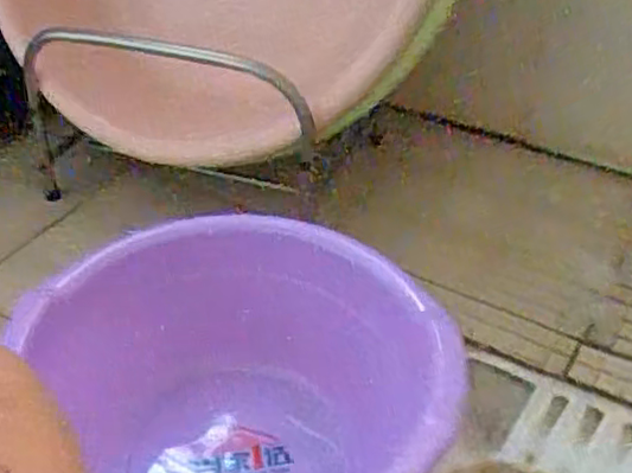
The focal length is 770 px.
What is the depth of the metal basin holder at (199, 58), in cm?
83.4
